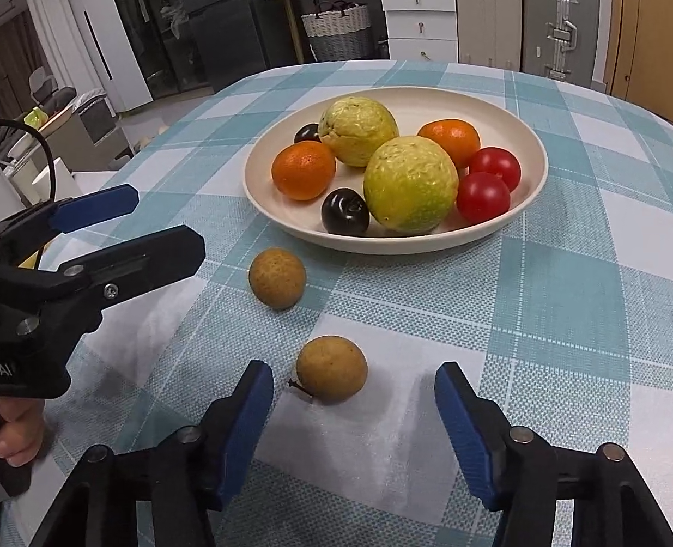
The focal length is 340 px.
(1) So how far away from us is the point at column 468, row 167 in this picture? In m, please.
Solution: Estimated at 0.19 m.
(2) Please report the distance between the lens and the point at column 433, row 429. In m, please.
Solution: Close to 0.11 m.
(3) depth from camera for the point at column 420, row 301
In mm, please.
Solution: The depth is 150 mm.
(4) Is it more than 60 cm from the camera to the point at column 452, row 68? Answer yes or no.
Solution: no
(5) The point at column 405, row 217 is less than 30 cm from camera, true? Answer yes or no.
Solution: yes
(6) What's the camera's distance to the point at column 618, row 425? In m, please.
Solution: Around 0.09 m.
